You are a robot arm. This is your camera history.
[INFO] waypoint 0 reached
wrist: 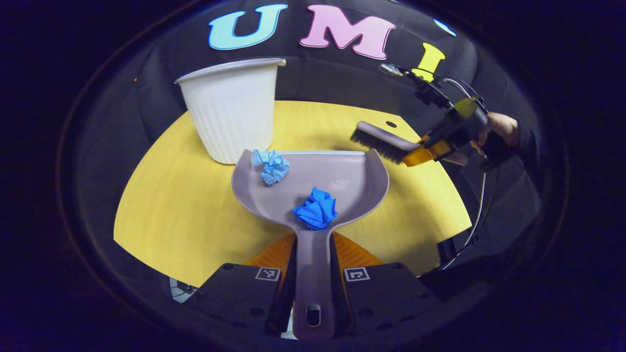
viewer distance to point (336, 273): 3 inches
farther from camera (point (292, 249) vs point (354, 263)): point (292, 249)
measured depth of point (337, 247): 4 inches
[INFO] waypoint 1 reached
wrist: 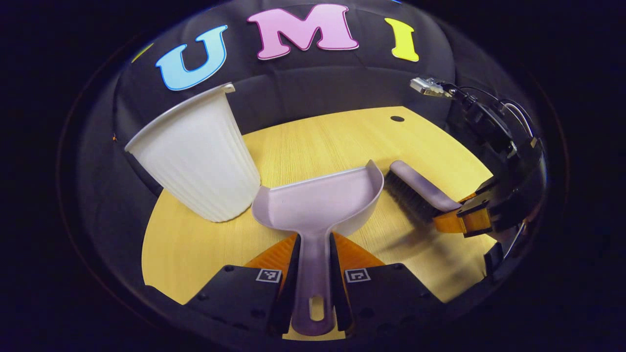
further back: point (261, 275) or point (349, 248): point (349, 248)
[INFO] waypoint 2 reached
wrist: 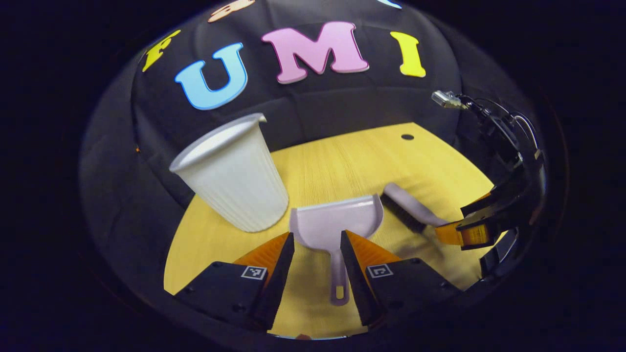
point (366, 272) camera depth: 3 inches
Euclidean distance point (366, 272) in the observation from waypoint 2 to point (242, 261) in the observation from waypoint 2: 3 inches
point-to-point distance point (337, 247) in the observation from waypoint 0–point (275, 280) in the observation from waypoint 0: 2 inches
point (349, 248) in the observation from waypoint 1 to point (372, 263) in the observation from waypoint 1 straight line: 1 inch
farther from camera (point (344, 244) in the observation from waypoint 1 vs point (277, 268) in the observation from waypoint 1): point (344, 244) in the observation from waypoint 1
